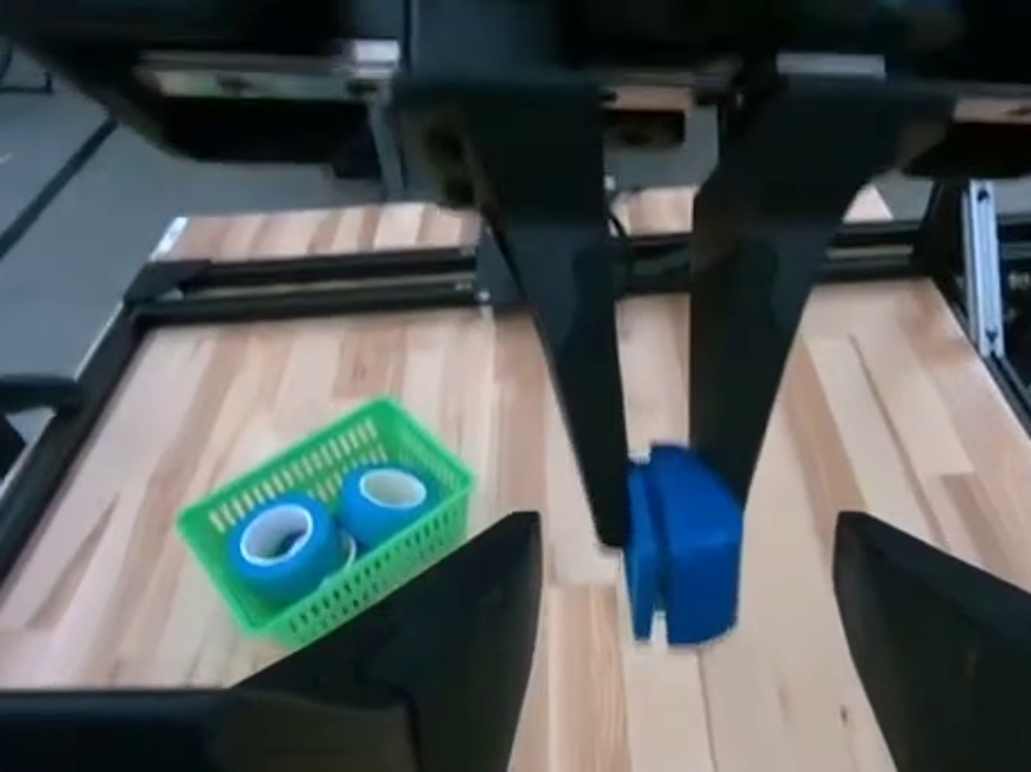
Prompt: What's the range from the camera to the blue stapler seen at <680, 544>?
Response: 10.1 centimetres.

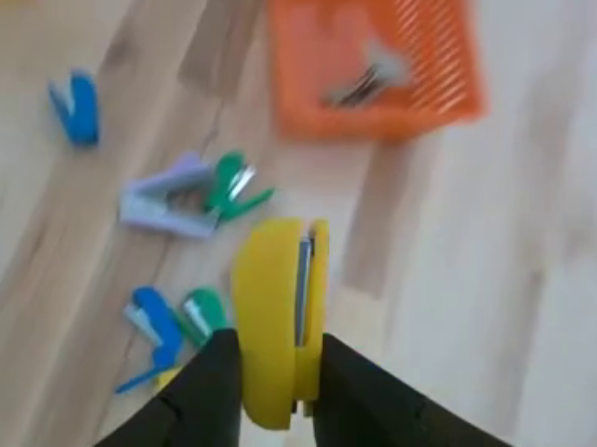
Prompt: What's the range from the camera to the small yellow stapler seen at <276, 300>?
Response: 9.3 centimetres.

